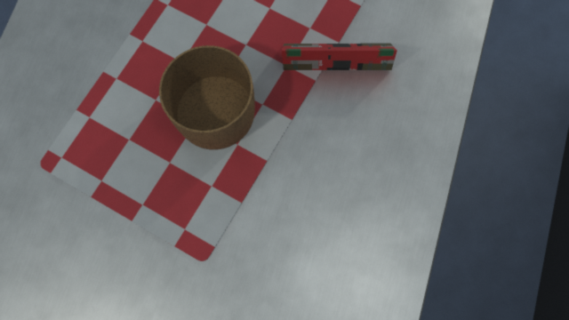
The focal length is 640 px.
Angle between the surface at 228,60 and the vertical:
2°
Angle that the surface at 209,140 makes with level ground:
87°
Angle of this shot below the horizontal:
73°
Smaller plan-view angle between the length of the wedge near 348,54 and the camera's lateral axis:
1°
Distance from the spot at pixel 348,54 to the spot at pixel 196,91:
19 cm
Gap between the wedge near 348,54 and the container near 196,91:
5 cm
